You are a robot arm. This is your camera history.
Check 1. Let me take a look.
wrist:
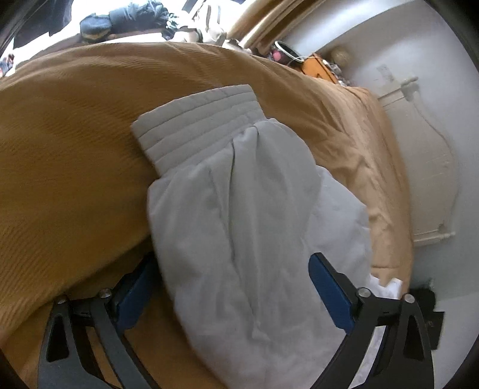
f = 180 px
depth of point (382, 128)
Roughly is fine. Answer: 43 inches
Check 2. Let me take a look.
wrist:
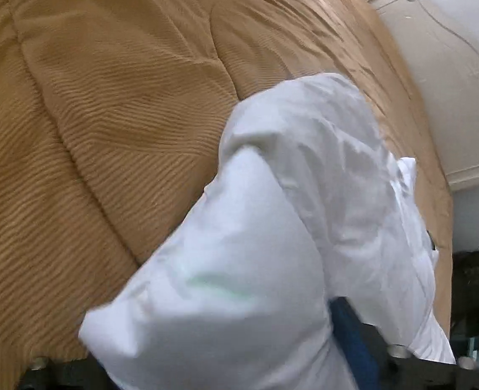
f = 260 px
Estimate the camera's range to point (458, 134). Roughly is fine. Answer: 48 inches
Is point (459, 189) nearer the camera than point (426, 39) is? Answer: no
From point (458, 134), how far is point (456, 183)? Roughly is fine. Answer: 14 inches
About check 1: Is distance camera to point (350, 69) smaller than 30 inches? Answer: no
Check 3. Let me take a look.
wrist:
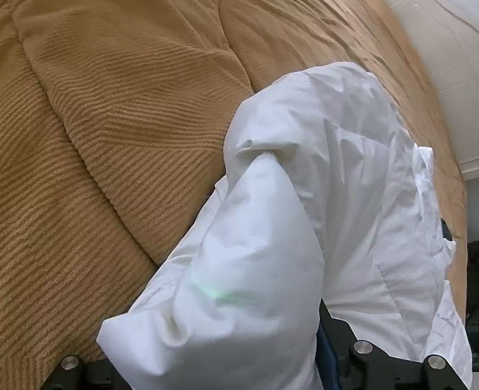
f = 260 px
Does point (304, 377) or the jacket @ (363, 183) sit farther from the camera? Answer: the jacket @ (363, 183)
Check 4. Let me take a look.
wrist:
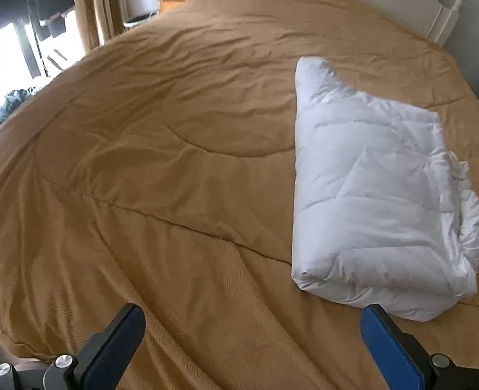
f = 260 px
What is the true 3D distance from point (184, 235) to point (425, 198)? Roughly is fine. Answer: 12 inches
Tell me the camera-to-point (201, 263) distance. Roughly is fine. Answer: 11 inches
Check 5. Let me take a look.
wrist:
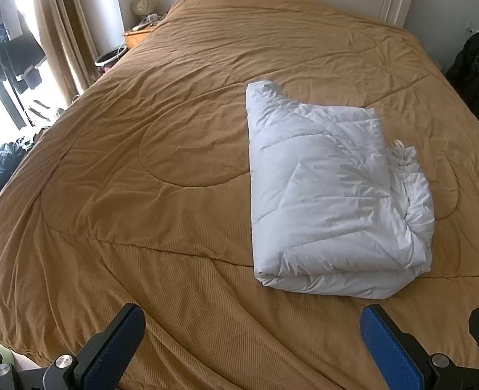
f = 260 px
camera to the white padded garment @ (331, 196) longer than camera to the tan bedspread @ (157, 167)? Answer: no
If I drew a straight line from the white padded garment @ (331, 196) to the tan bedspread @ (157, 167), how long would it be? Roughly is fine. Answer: 13 inches
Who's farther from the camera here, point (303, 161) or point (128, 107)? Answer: point (128, 107)
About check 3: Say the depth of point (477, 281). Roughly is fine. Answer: 43 inches
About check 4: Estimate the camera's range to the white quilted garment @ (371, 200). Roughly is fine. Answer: 10 inches
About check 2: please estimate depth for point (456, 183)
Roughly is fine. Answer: 53 inches
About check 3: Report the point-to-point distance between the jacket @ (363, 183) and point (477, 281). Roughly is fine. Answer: 71 inches
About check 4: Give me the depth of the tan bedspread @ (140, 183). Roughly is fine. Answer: 14 inches
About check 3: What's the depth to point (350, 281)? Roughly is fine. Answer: 5 inches
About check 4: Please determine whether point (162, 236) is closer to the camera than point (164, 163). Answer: yes
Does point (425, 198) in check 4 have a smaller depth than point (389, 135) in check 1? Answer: yes
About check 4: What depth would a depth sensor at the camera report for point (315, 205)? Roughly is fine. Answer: 11 inches
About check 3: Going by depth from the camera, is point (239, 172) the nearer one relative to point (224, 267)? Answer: no
